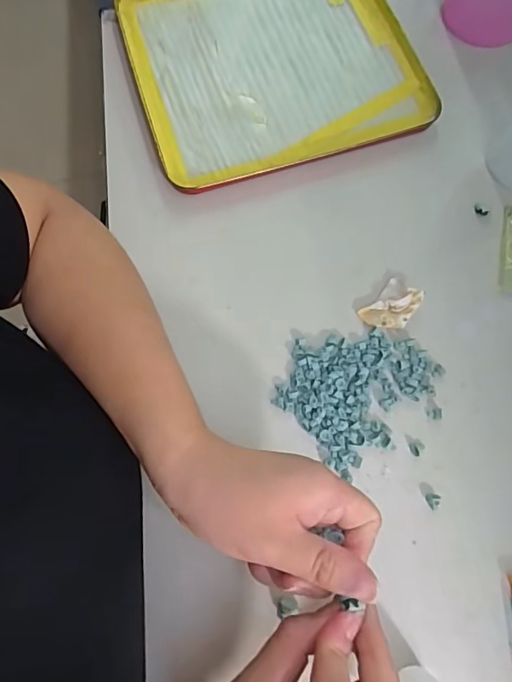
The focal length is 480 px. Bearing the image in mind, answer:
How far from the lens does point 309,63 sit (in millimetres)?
426

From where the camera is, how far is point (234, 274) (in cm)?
37.4

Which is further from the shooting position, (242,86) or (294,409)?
(242,86)

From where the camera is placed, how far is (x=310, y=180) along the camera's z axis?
15.59 inches

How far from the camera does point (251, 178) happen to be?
0.389 meters

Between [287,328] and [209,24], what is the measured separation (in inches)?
11.85

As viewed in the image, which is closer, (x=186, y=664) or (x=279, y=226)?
(x=186, y=664)

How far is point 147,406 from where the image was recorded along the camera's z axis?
26.6 centimetres

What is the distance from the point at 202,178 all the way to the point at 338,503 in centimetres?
25.9

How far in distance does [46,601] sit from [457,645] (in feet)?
0.816

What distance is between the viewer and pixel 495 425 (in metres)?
0.353

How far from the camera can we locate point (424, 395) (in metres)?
0.353

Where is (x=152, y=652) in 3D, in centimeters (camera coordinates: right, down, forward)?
(-6.2, 18.4, 29.5)

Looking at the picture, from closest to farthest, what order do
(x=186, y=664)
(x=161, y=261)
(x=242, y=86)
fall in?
(x=186, y=664), (x=161, y=261), (x=242, y=86)

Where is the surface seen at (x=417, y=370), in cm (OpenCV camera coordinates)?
(11.5, 2.0, 35.6)

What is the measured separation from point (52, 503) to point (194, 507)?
0.069 m

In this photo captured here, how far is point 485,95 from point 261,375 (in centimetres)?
36.1

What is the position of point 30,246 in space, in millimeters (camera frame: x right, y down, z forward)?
(-149, -63, 301)

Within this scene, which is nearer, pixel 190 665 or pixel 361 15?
pixel 190 665

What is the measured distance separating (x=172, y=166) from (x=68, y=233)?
4.86 inches

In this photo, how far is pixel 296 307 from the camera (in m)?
0.368

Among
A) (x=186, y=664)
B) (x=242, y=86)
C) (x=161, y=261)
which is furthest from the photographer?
(x=242, y=86)

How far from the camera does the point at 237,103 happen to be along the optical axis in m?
0.411
